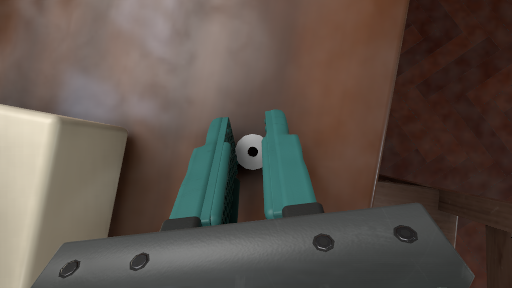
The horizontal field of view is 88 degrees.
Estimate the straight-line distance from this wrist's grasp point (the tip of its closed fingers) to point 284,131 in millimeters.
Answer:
34

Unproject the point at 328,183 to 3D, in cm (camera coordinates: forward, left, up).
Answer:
(15.8, -4.3, -2.4)

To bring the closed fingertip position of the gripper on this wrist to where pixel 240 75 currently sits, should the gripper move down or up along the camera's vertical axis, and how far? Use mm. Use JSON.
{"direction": "up", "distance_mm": 38}

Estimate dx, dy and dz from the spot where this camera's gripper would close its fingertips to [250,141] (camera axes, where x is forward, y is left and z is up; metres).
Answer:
(-0.002, 0.000, -0.004)

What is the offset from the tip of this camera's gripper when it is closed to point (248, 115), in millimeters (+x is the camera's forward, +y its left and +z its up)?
(10, 2, 12)

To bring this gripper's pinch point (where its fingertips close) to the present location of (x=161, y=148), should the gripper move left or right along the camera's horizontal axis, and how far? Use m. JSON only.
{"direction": "left", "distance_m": 0.057}

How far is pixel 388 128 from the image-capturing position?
890mm

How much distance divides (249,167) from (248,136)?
0.058 ft

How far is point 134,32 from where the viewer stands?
0.17m

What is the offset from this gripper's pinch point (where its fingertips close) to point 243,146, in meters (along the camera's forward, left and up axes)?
(-0.002, 0.004, -0.007)

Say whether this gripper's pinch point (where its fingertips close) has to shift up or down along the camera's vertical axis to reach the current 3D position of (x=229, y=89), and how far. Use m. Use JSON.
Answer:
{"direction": "up", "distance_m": 0.029}

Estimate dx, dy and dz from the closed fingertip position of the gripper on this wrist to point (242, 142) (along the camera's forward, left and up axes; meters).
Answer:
(-0.002, 0.005, -0.004)

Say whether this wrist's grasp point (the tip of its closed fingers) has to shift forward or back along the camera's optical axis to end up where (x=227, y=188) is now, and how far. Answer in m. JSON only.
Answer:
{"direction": "back", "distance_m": 0.039}

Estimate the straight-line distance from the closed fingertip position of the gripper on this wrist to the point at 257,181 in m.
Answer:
0.03

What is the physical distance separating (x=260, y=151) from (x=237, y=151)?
0.01 meters

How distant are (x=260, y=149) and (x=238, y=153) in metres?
0.01

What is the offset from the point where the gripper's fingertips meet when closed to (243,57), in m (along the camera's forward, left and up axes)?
(0.012, 0.005, 0.049)

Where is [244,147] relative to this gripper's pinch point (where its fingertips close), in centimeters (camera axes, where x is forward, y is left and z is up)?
(-0.2, 0.4, -0.7)

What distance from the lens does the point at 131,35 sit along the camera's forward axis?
172mm

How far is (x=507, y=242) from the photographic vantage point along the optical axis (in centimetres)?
32.4
